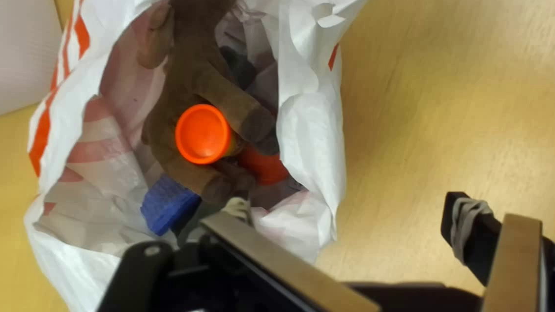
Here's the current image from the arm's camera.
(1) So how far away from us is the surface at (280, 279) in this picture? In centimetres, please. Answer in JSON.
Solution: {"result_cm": 8.5}
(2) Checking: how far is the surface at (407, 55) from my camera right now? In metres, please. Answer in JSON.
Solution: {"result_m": 0.375}
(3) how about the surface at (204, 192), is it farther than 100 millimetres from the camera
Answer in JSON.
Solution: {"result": true}
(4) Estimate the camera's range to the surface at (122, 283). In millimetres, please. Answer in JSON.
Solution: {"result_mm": 89}
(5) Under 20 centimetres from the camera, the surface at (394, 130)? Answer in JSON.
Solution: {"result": false}
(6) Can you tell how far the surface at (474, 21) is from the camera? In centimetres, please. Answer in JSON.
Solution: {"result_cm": 36.0}
